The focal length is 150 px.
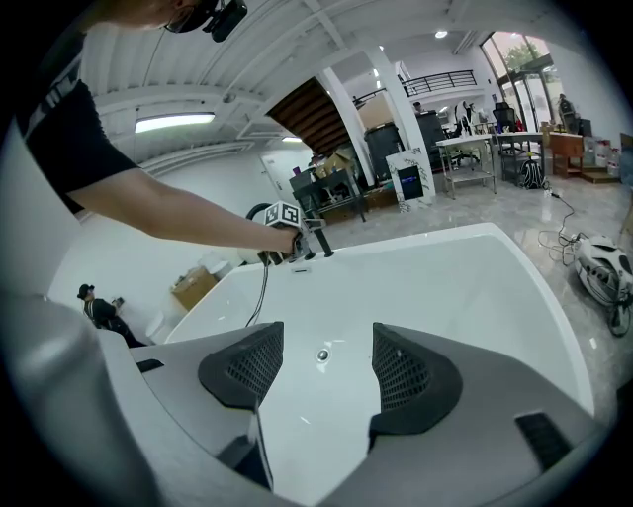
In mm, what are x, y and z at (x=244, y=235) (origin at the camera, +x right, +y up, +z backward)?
(-158, 35, -279)

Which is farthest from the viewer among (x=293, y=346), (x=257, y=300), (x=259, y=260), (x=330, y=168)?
(x=259, y=260)

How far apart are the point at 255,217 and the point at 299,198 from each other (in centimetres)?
176.3

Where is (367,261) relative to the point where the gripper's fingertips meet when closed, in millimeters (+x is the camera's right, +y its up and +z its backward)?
(157, 22, -390)

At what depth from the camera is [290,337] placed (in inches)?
33.81

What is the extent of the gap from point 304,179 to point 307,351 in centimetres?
290.3

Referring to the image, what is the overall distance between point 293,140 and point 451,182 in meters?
4.892

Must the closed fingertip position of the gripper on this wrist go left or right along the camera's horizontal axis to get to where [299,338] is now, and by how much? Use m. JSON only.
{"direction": "left", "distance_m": 0.138}

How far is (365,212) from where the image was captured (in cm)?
262.5

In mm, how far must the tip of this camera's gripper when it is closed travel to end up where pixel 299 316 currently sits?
765

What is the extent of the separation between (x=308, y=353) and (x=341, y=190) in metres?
2.831

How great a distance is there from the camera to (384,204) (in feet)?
7.979

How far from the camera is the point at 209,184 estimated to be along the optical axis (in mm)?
2636

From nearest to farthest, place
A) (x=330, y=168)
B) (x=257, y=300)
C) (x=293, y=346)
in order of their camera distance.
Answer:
(x=293, y=346), (x=257, y=300), (x=330, y=168)

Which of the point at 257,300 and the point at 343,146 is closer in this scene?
the point at 257,300

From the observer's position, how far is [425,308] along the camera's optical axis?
0.461m

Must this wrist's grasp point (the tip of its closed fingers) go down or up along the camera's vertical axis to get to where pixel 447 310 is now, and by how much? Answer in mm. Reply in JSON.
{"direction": "down", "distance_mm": 152}

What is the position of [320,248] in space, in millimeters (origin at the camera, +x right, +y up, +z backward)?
(-34, 68, -2172)

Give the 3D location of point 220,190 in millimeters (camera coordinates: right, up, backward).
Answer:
(-2338, 1406, -2851)

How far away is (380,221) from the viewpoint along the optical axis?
206.5 cm

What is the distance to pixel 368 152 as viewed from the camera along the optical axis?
2.511 meters

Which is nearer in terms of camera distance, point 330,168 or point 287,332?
point 287,332

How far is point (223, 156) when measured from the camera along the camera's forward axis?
2.890 metres

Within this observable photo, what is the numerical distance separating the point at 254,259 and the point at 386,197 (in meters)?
2.795

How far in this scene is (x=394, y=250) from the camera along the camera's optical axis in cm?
44.7

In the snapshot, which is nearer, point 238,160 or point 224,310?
point 224,310

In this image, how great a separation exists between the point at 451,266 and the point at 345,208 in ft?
8.371
